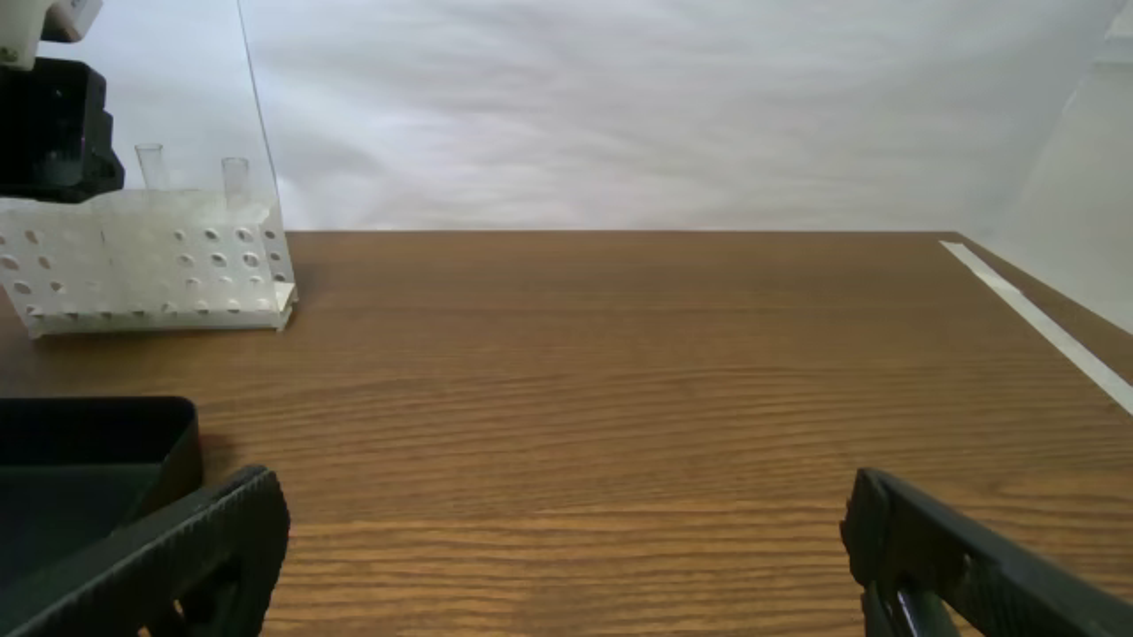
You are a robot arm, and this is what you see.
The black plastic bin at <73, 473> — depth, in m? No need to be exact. 0.31 m.
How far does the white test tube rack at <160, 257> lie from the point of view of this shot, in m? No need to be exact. 0.41 m.
